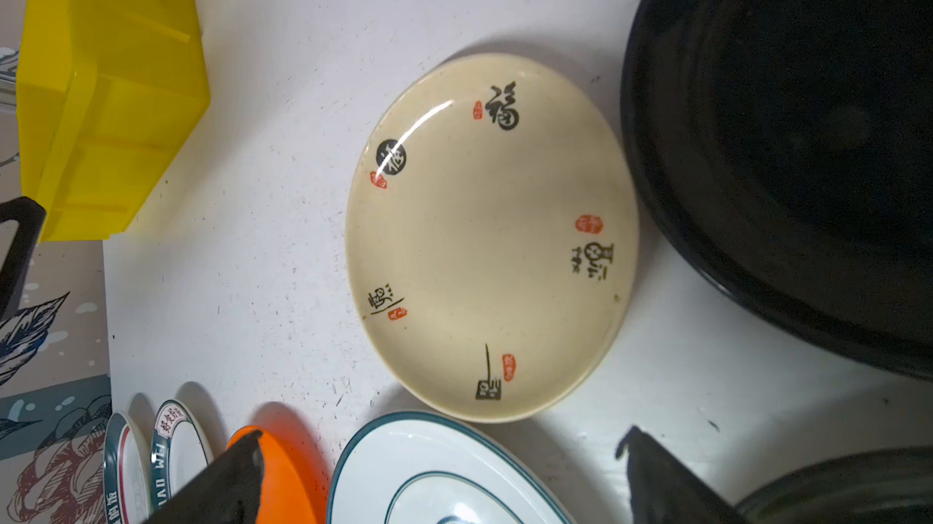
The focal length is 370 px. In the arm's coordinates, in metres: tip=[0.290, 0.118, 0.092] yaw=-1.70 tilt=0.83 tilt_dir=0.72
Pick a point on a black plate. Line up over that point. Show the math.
Black plate: pixel (796, 82)
Going straight down, the gripper lands at: (545, 383)
Error right in the image ≈ 0.076 m
Error up in the image ≈ 0.095 m
Image right, in the arm's axes = (cos(yaw), sin(yaw)) = (cos(-1.70), sin(-1.70)) = (-0.129, -0.992)
Image up, in the arm's axes = (-sin(yaw), cos(yaw)) = (0.992, -0.129)
Move = error right · image right + error up · image up = 0.076 · (-0.129, -0.992) + 0.095 · (0.992, -0.129) = (0.084, -0.088) m
New position = tip + move = (0.290, 0.118) + (0.084, -0.088) = (0.374, 0.030) m
Distance to move = √(0.084² + (-0.088)²) = 0.122 m
Lined up before moving (within 0.02 m)? 0.122 ≥ 0.02, so no
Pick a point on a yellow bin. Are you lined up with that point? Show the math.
Yellow bin: pixel (113, 87)
Going straight down, the gripper lands at: (545, 383)
Error right in the image ≈ -0.339 m
Error up in the image ≈ 0.181 m
Image right, in the arm's axes = (cos(yaw), sin(yaw)) = (cos(-1.70), sin(-1.70)) = (-0.129, -0.992)
Image up, in the arm's axes = (-sin(yaw), cos(yaw)) = (0.992, -0.129)
Move = error right · image right + error up · image up = -0.339 · (-0.129, -0.992) + 0.181 · (0.992, -0.129) = (0.223, 0.313) m
New position = tip + move = (0.290, 0.118) + (0.223, 0.313) = (0.513, 0.431) m
Distance to move = √(0.223² + 0.313²) = 0.384 m
Lined up (within 0.02 m)? 0.384 ≥ 0.02, so no
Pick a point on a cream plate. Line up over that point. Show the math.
Cream plate: pixel (492, 215)
Going straight down, the gripper lands at: (545, 383)
Error right in the image ≈ -0.030 m
Error up in the image ≈ 0.066 m
Image right, in the arm's axes = (cos(yaw), sin(yaw)) = (cos(-1.70), sin(-1.70)) = (-0.129, -0.992)
Image up, in the arm's axes = (-sin(yaw), cos(yaw)) = (0.992, -0.129)
Move = error right · image right + error up · image up = -0.030 · (-0.129, -0.992) + 0.066 · (0.992, -0.129) = (0.069, 0.021) m
New position = tip + move = (0.290, 0.118) + (0.069, 0.021) = (0.359, 0.139) m
Distance to move = √(0.069² + 0.021²) = 0.072 m
Lined up before moving (within 0.02 m)? 0.072 ≥ 0.02, so no
